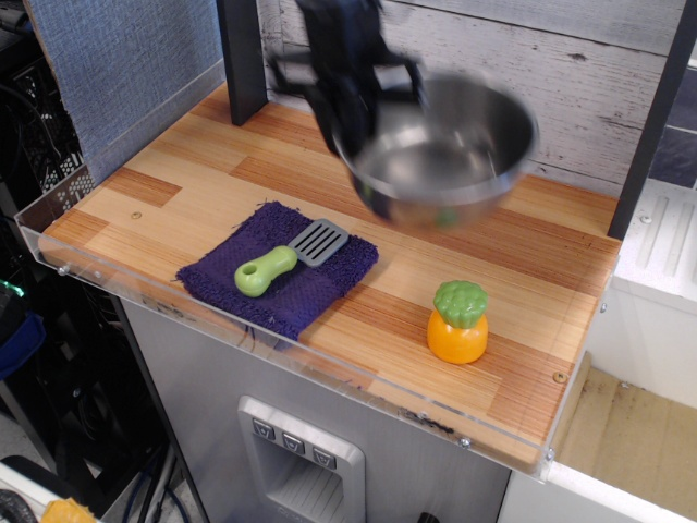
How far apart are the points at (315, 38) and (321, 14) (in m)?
0.016
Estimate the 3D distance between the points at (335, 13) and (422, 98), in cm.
7.1
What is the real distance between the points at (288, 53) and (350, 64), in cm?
5.3
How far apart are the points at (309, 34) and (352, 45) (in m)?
0.026
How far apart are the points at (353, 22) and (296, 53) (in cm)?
5.3
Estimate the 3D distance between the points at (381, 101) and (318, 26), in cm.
5.8
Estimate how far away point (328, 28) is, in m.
0.375
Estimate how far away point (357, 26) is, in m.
0.382
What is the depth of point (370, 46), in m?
0.402
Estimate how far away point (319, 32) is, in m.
0.379
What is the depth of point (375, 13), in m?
0.399
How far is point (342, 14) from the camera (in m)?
0.366
